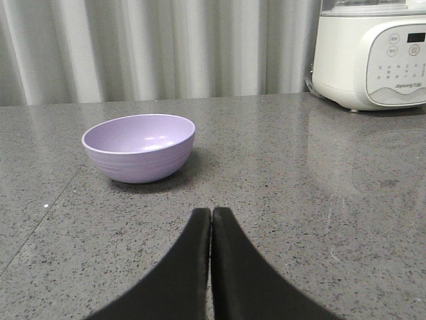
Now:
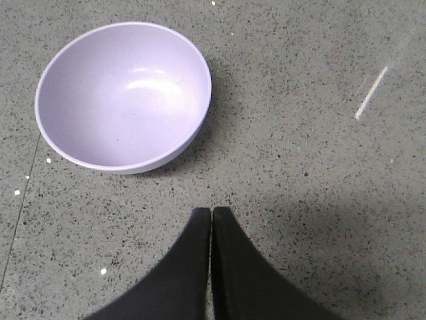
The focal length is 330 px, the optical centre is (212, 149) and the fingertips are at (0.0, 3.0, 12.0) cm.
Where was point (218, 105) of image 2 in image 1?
[201, 163]
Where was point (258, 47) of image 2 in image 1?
[227, 142]
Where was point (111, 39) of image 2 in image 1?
[136, 121]
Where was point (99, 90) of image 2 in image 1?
[122, 145]
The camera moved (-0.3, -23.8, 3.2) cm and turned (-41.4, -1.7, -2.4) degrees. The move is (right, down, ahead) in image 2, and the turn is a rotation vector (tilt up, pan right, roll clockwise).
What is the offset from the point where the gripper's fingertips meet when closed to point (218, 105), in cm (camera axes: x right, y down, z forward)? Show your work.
In image 1: (201, 163)
Lens distortion: small
Corrected for the turn = (201, 163) rotated by (41.4, 1.7, 2.4) degrees = (215, -118)
Parallax in y = -118 - 105 = -223 px
Pixels from centre = -118 - 149 = -267 px
Depth = (focal length × move down - pixels from centre × move ahead) / parallax = (330 × (-23.8) - (-267) × 3.2) / (-223) = (-7854 - (-854.4)) / (-223) = -6999.6 / (-223) = 31.4 cm
Right of the camera = (x - centre x) × depth / focal length = (218 - 212) × 31.4 / 330 = 0.6 cm
Down from the camera = (y - centre y) × depth / focal length = (105 - 149) × 31.4 / 330 = -4.2 cm
From the fingertips = (right, down, depth) - fingertips = (0.6, -4.2, 31.4) - (0.0, 3.0, 12.0) = (0.6, -7.2, 19.4) cm
Between the fingers? no
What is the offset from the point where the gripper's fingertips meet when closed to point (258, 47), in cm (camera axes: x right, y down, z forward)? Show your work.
In image 1: (227, 142)
Lens distortion: small
Corrected for the turn = (227, 142) rotated by (41.4, 1.7, 2.4) degrees = (251, -154)
Parallax in y = -154 - 47 = -201 px
Pixels from centre = -154 - 149 = -303 px
Depth = (focal length × move down - pixels from centre × move ahead) / parallax = (330 × (-23.8) - (-303) × 3.2) / (-201) = (-7854 - (-969.6)) / (-201) = -6884.4 / (-201) = 34.3 cm
Right of the camera = (x - centre x) × depth / focal length = (258 - 212) × 34.3 / 330 = 4.8 cm
Down from the camera = (y - centre y) × depth / focal length = (47 - 149) × 34.3 / 330 = -10.6 cm
From the fingertips = (right, down, depth) - fingertips = (4.8, -10.6, 34.3) - (0.0, 3.0, 12.0) = (4.8, -13.6, 22.3) cm
Between the fingers? no
